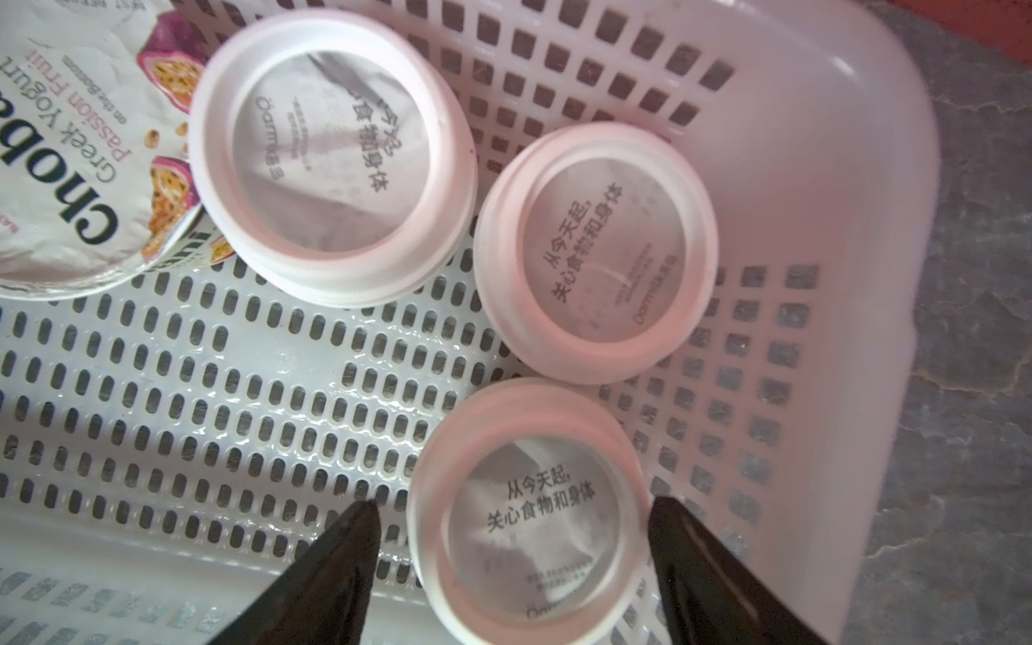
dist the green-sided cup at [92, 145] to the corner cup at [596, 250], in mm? 150 millimetres.
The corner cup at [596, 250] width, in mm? 69 millimetres.
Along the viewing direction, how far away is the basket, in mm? 90 millimetres.
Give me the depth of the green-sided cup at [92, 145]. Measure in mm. 106 millimetres.
